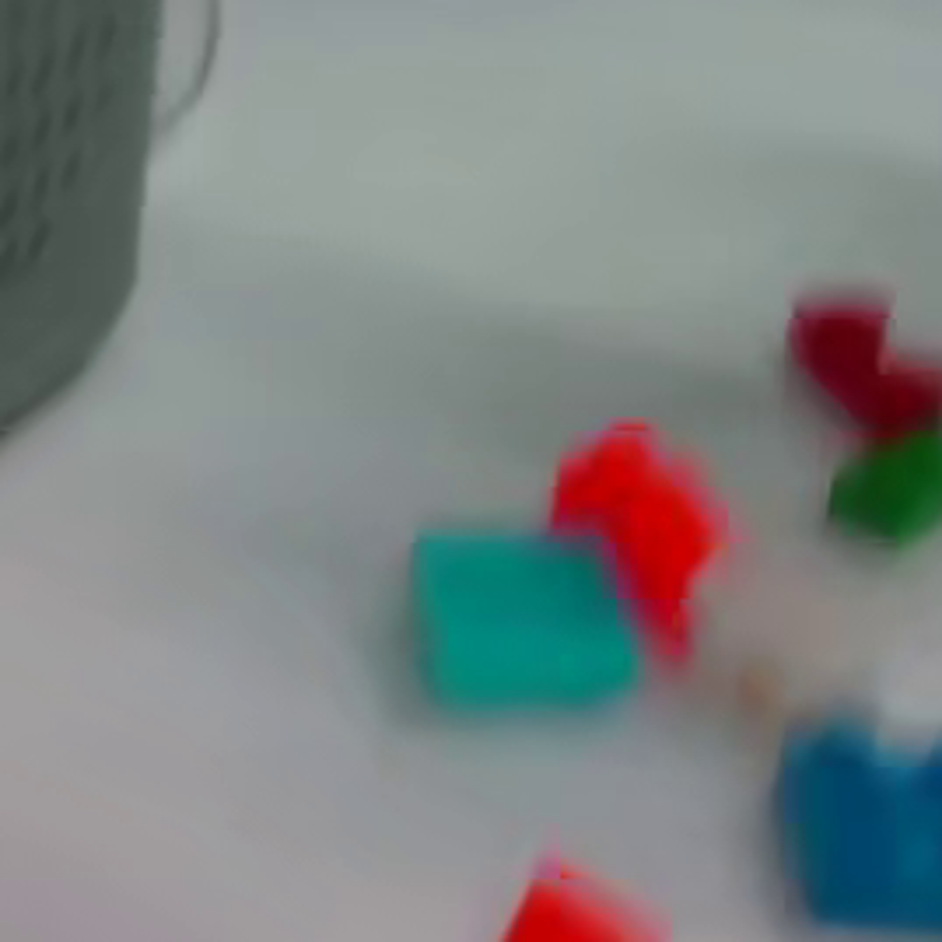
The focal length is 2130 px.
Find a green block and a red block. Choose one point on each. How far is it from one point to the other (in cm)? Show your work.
Green block: pixel (905, 485), depth ≈ 38.4 cm
Red block: pixel (576, 936), depth ≈ 25.9 cm
Gap across the image ≈ 7.7 cm
Depth gap = 38.4 − 25.9 = 12.5 cm
Straight-line distance = √(gap across the image² + depth gap²) = √(7.7² + 12.5²) = 14.7 cm
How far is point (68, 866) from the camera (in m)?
0.283
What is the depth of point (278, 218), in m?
0.497
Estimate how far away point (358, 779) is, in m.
0.306
